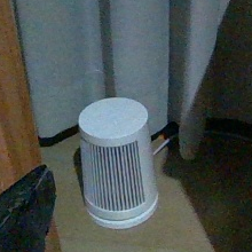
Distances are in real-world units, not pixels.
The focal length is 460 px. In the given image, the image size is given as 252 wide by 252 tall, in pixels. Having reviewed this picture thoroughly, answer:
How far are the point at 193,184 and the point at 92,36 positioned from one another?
1.114 ft

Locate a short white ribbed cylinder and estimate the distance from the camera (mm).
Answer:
(118, 157), 741 mm

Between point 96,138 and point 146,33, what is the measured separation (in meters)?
0.202

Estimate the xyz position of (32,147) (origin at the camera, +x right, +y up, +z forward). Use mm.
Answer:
(-94, -21, 492)

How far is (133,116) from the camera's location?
2.491ft

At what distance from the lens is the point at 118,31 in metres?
0.793

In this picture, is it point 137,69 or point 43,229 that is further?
point 137,69

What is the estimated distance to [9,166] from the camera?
1.446 feet

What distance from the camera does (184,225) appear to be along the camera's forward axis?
795 mm

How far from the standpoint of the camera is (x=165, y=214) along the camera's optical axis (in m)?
0.822

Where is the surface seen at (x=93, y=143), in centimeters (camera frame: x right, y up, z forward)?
(-4.9, -2.7, 73.5)

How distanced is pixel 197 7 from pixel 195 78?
133 millimetres

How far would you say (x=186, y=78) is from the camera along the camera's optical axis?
0.807m

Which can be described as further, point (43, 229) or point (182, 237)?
point (182, 237)

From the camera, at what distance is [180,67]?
84.0cm

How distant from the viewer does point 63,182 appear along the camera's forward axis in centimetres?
91.6
